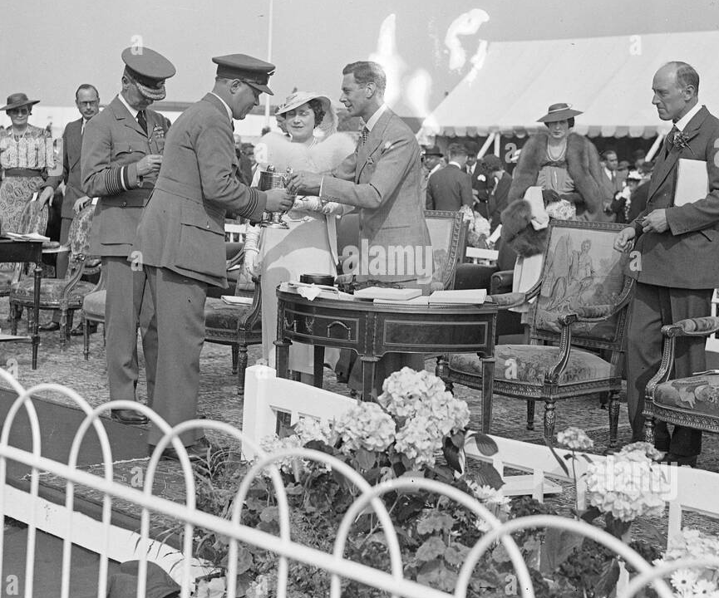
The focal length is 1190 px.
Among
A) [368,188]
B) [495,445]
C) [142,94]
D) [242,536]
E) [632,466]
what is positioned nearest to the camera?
[242,536]

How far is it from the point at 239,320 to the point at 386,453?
148 inches

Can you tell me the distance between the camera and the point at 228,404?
6.30m

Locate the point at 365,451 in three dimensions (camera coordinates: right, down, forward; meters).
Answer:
(0.01, 0.34, 2.65)

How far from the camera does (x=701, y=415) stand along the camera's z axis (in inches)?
172

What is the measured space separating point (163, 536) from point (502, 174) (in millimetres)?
10182

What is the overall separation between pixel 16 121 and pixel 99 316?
11.4ft

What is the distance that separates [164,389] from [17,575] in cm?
124

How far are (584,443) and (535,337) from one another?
9.65ft

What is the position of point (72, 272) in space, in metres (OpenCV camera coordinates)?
(-1.93, -0.18, 8.04)

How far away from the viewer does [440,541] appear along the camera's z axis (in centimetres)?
245

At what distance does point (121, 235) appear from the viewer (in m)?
5.35

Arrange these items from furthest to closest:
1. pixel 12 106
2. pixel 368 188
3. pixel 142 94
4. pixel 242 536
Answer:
pixel 12 106, pixel 142 94, pixel 368 188, pixel 242 536

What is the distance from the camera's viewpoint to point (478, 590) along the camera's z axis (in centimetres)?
243

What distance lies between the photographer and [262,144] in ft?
18.2

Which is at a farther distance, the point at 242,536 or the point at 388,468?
the point at 388,468

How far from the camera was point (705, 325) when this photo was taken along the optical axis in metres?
4.77

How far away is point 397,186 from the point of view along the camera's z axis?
453cm

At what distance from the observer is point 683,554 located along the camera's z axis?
2.27m

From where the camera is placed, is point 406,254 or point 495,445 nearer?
point 495,445

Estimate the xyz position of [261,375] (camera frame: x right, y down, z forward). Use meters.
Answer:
(-0.27, 0.21, 3.30)

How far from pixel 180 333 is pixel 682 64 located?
2.33 metres

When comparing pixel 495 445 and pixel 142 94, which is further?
pixel 142 94
